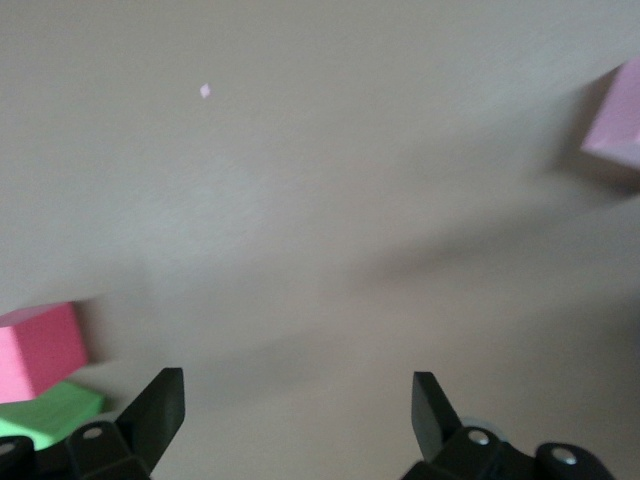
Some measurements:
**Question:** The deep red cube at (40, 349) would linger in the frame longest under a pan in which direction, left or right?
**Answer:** left

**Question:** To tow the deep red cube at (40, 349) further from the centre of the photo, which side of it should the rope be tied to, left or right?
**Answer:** left

